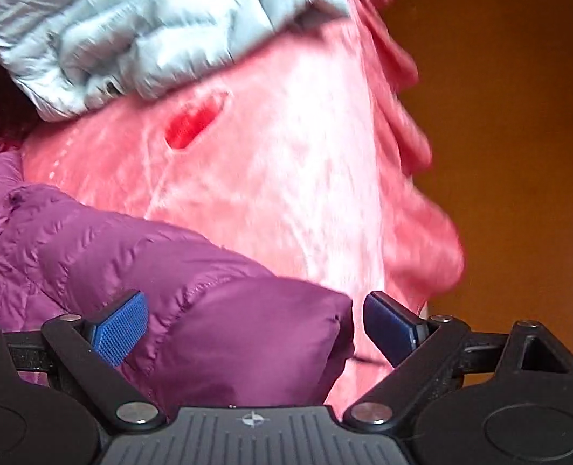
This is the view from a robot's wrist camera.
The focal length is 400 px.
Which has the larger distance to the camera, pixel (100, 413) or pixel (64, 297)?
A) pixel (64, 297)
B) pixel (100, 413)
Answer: A
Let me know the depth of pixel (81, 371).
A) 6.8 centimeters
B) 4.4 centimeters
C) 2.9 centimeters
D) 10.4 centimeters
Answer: A
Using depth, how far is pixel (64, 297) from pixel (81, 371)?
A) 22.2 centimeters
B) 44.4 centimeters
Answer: A
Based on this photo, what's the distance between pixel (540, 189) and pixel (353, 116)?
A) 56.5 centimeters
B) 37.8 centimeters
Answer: A
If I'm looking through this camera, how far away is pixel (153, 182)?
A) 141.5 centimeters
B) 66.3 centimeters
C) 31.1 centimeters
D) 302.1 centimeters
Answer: C
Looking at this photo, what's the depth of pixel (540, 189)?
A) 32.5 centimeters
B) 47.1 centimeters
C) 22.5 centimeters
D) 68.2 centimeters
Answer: D
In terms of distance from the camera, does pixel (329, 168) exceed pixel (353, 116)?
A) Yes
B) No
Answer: B
